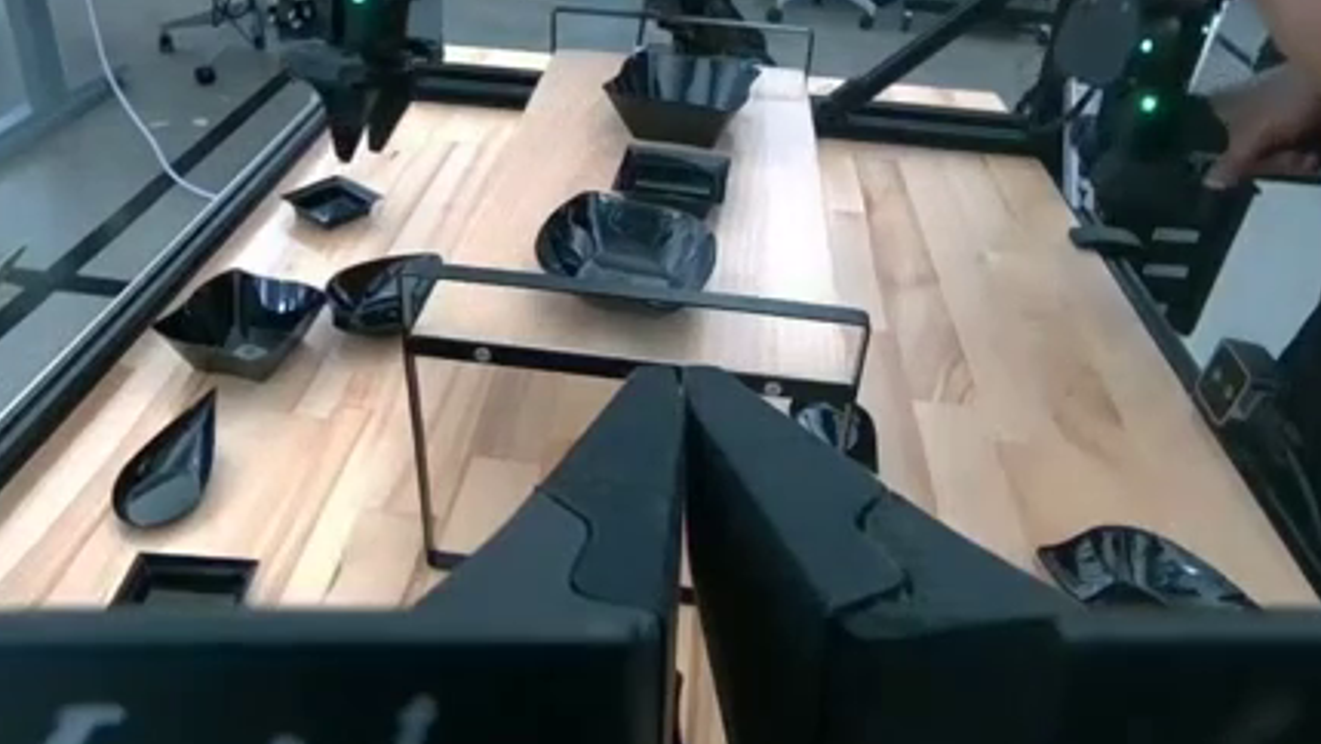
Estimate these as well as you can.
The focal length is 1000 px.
The span of the glossy black square dish at pixel 241,318 from edge to edge is 82 mm.
Of the small glossy black square plate at pixel 330,201 and the glossy black square dish at pixel 241,318, the more distant from the viewpoint is the small glossy black square plate.
